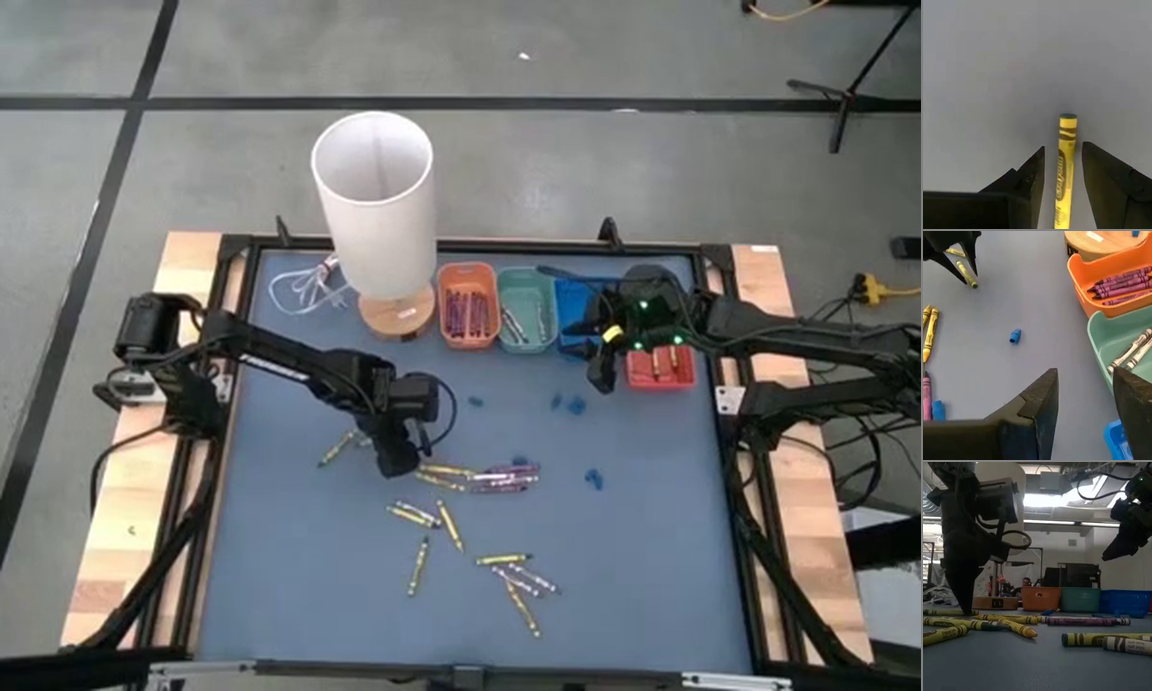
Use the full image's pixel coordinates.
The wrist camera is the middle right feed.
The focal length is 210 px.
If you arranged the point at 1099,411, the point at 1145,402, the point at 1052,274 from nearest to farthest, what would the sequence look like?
1. the point at 1145,402
2. the point at 1099,411
3. the point at 1052,274

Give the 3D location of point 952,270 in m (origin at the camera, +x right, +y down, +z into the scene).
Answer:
(-0.129, -0.115, 0.336)

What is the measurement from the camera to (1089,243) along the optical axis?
31.1 centimetres

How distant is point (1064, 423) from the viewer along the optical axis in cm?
21.9

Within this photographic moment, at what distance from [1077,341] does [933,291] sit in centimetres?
26.8

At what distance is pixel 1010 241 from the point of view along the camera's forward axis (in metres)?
0.413

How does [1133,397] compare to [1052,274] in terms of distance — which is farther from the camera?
[1052,274]

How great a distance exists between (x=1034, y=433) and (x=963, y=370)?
0.785ft

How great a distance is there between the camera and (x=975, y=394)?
26.1 cm

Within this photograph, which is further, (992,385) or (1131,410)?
(992,385)

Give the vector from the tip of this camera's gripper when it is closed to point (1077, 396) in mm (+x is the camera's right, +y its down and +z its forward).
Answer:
(21, 39, 124)

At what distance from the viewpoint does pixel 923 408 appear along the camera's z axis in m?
0.260

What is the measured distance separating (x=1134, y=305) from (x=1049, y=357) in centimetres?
11.9

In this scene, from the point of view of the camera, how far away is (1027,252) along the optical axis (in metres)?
0.385

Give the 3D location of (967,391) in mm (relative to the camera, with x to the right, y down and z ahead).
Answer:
(-83, 56, 265)

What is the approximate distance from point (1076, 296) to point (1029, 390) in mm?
251

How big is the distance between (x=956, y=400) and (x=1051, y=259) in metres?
0.267

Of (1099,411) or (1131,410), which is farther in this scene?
(1099,411)

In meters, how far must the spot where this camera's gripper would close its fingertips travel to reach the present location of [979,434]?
0.079

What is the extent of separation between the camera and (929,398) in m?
0.266

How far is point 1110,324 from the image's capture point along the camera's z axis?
0.761 ft

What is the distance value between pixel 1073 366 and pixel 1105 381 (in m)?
0.042

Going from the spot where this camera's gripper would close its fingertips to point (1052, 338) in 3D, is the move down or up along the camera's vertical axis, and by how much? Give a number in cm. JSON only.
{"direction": "up", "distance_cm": 2.8}

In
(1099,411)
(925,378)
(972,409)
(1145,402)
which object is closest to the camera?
(1145,402)

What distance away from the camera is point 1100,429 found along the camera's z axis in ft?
0.681

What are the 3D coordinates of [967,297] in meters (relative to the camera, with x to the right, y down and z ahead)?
(-0.111, -0.078, 0.352)

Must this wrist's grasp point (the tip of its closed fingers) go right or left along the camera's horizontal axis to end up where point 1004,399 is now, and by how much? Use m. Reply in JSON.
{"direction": "left", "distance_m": 0.062}
